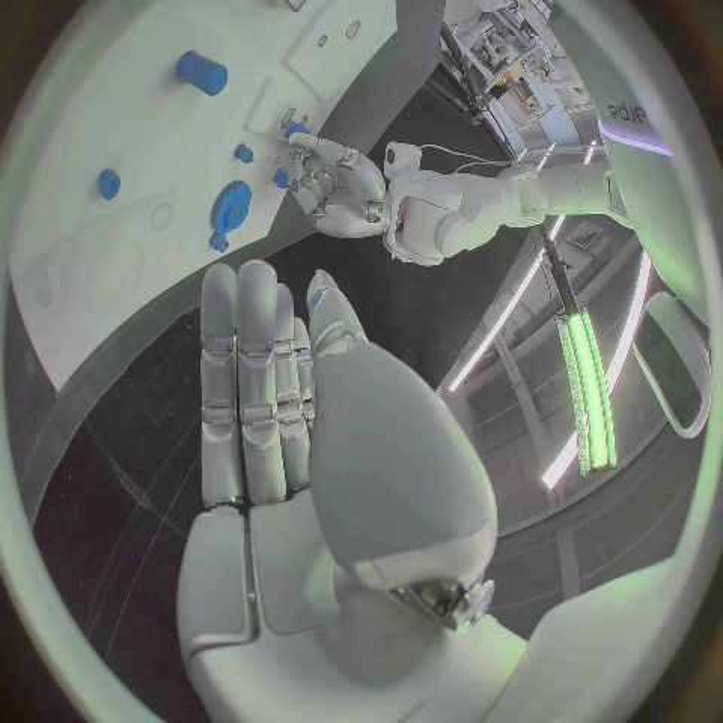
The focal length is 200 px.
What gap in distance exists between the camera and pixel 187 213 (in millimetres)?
152

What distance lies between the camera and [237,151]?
0.156m

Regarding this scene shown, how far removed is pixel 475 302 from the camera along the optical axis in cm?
124.6

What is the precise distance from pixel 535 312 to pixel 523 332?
35.0 cm

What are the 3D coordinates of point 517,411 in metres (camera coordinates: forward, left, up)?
(2.262, -2.269, -0.569)

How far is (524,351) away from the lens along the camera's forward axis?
243.8 cm

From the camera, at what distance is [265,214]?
1.056 feet

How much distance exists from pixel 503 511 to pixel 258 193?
3.083m

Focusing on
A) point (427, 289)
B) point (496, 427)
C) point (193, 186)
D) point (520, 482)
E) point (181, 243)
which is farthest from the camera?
point (496, 427)

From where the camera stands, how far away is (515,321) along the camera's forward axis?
2544 mm

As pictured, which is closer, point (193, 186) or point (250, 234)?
point (193, 186)

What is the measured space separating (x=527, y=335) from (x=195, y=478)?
386.6cm

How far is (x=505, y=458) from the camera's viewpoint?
2.210 m

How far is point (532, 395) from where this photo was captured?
2.058m

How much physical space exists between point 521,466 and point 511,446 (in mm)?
284

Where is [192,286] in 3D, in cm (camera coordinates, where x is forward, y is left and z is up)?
(24.5, 24.7, 9.0)

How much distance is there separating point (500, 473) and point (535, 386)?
1.055m

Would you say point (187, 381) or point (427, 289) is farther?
point (427, 289)

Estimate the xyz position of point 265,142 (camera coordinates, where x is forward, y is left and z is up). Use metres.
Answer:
(0.184, 0.111, 0.219)

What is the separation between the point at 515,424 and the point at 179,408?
11.066 ft

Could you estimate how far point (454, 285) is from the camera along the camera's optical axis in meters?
1.211

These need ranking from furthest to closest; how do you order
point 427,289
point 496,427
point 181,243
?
point 496,427
point 427,289
point 181,243
